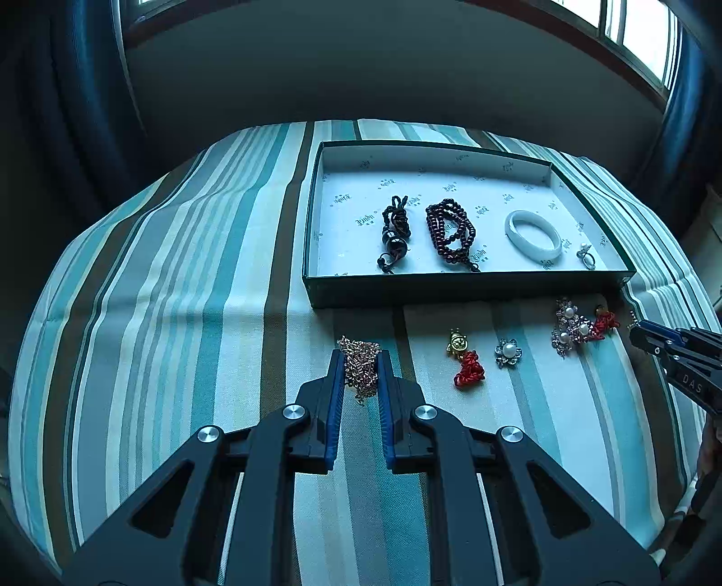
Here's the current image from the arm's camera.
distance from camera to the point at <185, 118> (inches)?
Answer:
22.3in.
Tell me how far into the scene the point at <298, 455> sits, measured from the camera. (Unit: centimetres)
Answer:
6.1cm.
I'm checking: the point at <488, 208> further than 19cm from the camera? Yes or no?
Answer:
Yes.
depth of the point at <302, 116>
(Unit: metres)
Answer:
0.640m.
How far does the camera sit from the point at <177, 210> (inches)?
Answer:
10.7in.
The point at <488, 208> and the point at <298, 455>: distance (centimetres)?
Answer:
29.7cm.
